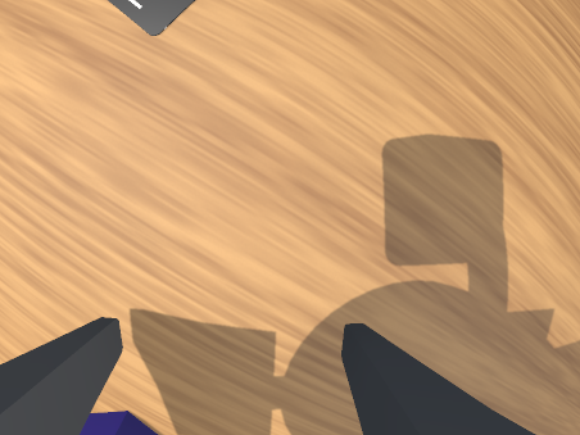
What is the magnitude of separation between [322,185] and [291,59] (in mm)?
43

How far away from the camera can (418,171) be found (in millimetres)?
119

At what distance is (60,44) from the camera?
0.333 ft

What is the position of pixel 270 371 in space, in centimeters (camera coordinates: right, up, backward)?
(-0.7, -5.8, -12.4)

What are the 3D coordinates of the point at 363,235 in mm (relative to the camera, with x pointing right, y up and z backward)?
(25, -6, -120)

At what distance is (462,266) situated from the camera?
0.125 m

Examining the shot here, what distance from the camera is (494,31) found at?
0.115 metres

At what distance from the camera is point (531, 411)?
0.468 feet

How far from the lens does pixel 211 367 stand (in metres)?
0.122

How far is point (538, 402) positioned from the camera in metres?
0.142

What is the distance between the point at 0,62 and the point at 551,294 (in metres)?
0.258

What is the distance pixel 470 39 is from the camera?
0.114m

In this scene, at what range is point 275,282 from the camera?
12.0cm

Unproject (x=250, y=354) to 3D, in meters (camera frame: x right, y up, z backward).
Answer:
(-0.014, -0.050, -0.123)
